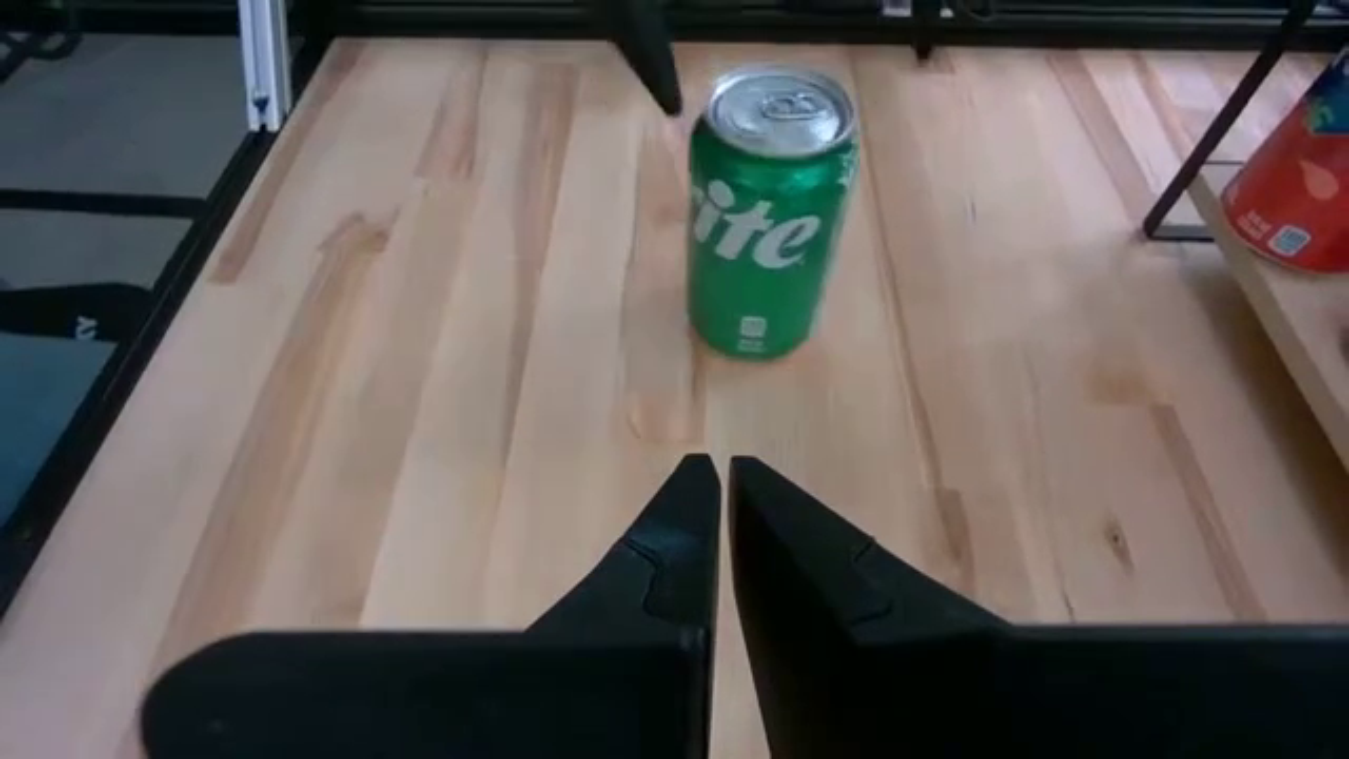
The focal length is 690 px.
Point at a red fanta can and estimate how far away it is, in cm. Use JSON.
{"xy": [1286, 199], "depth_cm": 28.4}
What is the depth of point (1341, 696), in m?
0.04
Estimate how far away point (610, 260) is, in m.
0.37
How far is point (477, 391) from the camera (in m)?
0.33
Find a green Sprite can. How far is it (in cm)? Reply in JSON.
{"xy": [774, 133], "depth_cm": 24.0}
